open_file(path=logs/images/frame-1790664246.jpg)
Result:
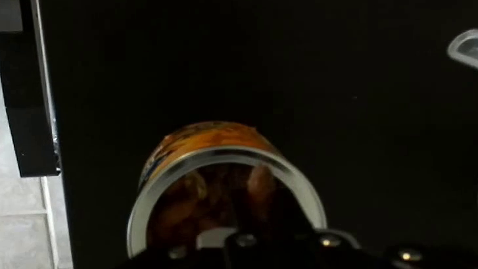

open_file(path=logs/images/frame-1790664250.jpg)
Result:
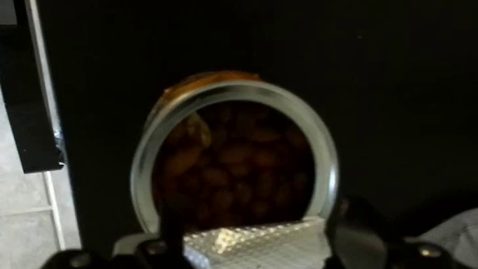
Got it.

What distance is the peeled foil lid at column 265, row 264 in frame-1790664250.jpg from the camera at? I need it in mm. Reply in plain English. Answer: Somewhere near 209 mm.
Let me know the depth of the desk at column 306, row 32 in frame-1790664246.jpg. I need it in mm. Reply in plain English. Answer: The camera is 259 mm from the desk at column 306, row 32 in frame-1790664246.jpg.
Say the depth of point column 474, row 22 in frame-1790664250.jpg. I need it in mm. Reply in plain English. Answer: Approximately 274 mm.
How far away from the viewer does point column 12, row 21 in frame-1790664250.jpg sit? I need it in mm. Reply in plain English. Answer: 785 mm from the camera.
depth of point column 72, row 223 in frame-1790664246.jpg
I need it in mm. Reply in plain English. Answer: I'd estimate 262 mm.
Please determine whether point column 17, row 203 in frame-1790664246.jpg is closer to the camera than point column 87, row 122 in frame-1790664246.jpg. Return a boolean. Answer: false
